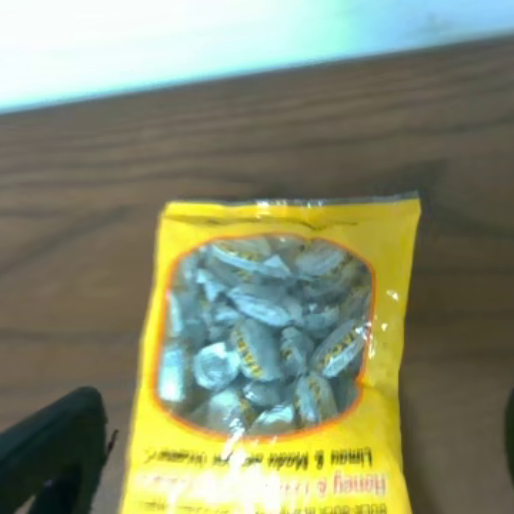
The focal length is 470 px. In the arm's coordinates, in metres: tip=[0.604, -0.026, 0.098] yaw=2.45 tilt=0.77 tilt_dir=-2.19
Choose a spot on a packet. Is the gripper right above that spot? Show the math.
Packet: pixel (266, 426)
Spot straight below the gripper: (311, 422)
Offset right in the image ~ -0.016 m
Offset up in the image ~ -0.001 m
Image right, in the arm's axes = (cos(yaw), sin(yaw)) = (cos(2.45), sin(2.45)) = (-0.770, 0.638)
Image up, in the arm's axes = (-sin(yaw), cos(yaw)) = (-0.638, -0.770)
Move = offset right * image right + offset up * image up = -0.016 * (-0.770, 0.638) + (-0.001) * (-0.638, -0.770) = (0.013, -0.009) m
Goal = tip + move = (0.604, -0.026) + (0.013, -0.009) = (0.617, -0.035) m
Distance to move = sqrt(0.013**2 + (-0.009)**2) = 0.016 m
Lined up (within 0.02 m)? 0.016 < 0.02, so yes
